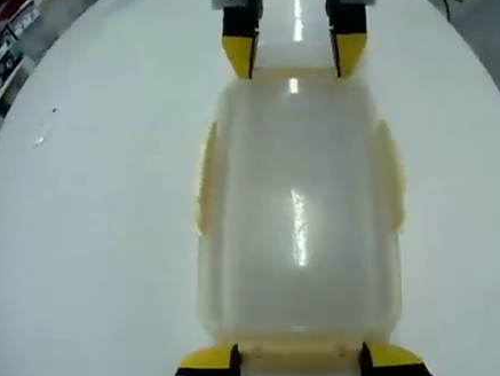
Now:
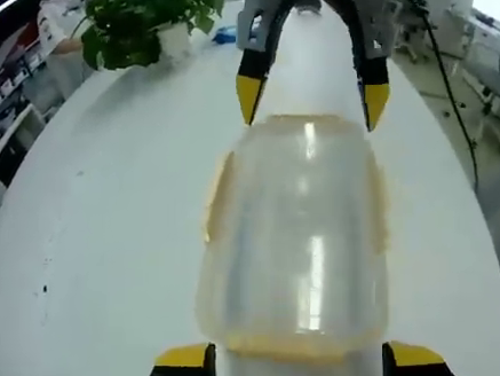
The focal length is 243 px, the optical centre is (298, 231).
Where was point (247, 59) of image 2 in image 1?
moved
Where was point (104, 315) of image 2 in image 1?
[119, 82]
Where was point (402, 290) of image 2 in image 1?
[388, 34]
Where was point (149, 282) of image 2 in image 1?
[172, 44]
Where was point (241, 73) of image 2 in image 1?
moved
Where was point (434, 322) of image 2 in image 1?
[422, 55]
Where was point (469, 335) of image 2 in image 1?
[459, 75]
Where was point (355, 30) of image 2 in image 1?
moved
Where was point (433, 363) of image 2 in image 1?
on the gripper
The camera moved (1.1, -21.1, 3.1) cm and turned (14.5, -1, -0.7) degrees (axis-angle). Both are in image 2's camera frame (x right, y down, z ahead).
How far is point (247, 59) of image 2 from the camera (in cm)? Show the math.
Match in image 1: it moved, so can't triangulate
Estimated depth ≈ 15.2 cm
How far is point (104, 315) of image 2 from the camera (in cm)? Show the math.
Match in image 1: (119, 82)
Lens distortion: too large to triangulate
Estimated depth ≈ 18.8 cm
